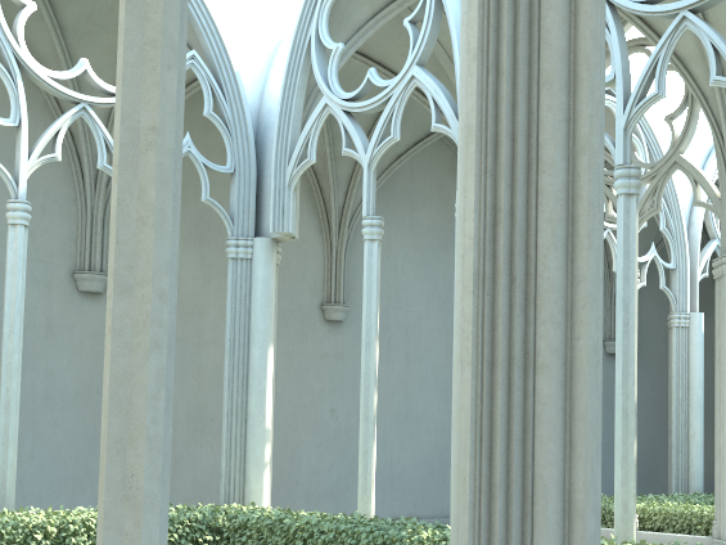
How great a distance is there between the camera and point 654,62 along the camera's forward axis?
9.59m

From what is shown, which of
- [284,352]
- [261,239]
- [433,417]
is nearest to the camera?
[261,239]

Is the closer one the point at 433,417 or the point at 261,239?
the point at 261,239

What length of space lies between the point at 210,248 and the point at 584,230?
14.7 metres

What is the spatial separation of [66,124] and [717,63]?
22.5 feet

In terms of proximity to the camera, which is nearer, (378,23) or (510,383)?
(510,383)

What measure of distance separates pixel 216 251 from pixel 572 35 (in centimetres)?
1462

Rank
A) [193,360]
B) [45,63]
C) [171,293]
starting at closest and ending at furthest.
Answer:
[171,293]
[45,63]
[193,360]

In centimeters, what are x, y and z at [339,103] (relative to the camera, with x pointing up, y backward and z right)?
(185, -1274, -25)

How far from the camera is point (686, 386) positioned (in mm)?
19437

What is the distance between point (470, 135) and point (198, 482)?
47.5 feet

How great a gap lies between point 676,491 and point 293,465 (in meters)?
6.58

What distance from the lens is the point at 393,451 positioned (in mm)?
20594

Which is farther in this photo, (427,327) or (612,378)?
(612,378)

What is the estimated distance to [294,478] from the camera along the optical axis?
62.6ft

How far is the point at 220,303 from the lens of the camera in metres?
18.5

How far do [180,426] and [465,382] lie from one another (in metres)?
14.2

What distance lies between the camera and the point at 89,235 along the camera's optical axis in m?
17.0

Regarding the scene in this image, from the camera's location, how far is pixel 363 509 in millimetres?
11766

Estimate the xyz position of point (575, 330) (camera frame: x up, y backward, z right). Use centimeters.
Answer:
(-21, -409, 77)

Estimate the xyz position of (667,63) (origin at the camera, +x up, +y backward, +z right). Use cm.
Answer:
(174, -953, 254)

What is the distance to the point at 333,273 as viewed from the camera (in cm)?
1992

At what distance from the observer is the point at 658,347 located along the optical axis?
26285mm
